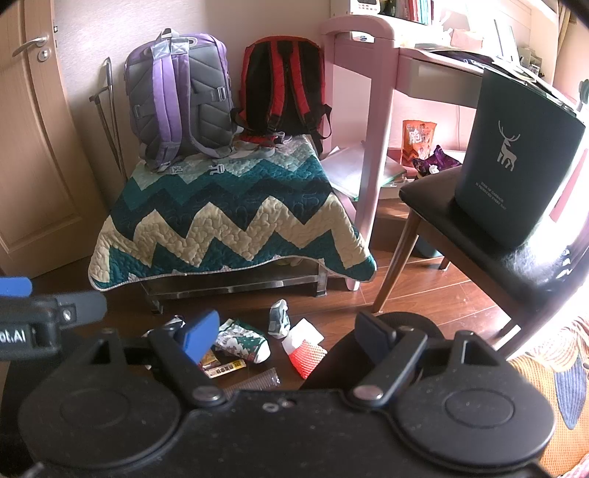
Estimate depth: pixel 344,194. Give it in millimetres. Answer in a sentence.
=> Measured from the camera, pixel 344,194 is 863 millimetres away.
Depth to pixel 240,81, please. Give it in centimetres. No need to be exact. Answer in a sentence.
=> Pixel 240,81 is at a depth of 80 centimetres.
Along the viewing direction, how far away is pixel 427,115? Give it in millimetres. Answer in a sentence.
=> The distance from the camera to pixel 427,115 is 984 millimetres.
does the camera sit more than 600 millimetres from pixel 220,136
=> yes
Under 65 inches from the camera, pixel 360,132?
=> yes
